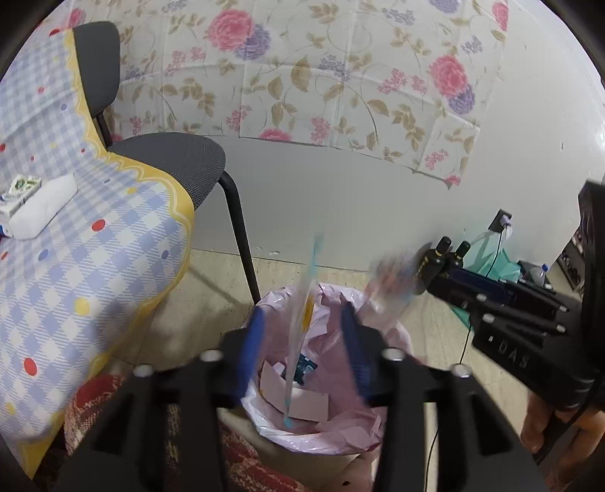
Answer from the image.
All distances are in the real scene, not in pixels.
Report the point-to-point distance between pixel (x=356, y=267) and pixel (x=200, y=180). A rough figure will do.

646 mm

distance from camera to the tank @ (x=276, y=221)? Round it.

I'd need a view that shows the tank, and this one doesn't.

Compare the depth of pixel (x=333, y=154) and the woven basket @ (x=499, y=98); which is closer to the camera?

This photo doesn't show any woven basket.

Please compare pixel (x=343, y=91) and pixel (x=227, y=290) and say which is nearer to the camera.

pixel (x=343, y=91)

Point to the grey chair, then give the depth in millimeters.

(x=178, y=159), 247 mm

